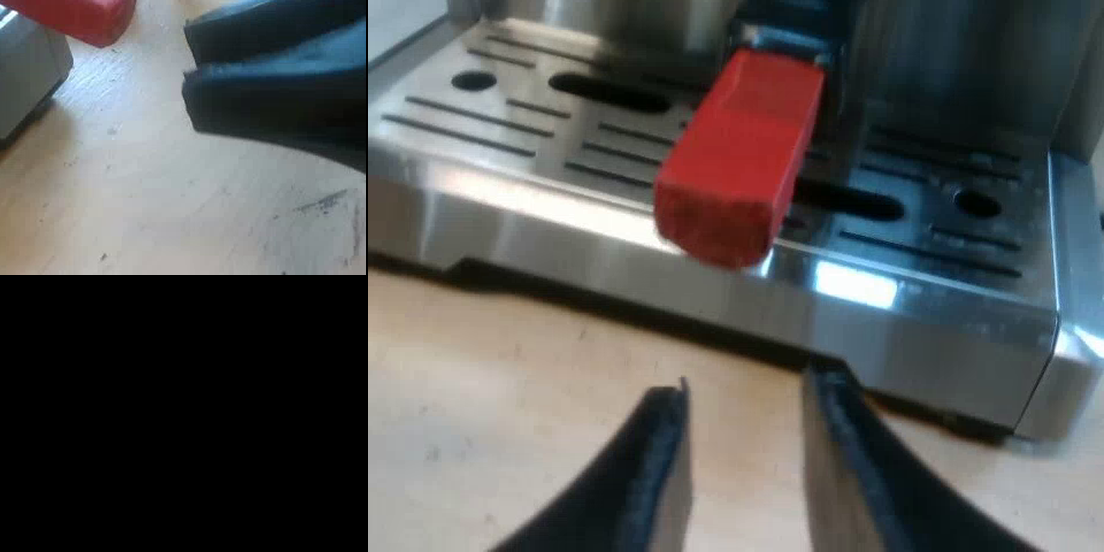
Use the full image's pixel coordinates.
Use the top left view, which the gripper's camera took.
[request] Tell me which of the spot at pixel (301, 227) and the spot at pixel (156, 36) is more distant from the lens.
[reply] Of the two, the spot at pixel (301, 227) and the spot at pixel (156, 36), the farther is the spot at pixel (156, 36).
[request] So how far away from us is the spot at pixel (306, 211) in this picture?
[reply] The spot at pixel (306, 211) lies at roughly 37.2 centimeters from the camera.
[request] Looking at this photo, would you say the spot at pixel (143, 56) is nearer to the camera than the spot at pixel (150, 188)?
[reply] no
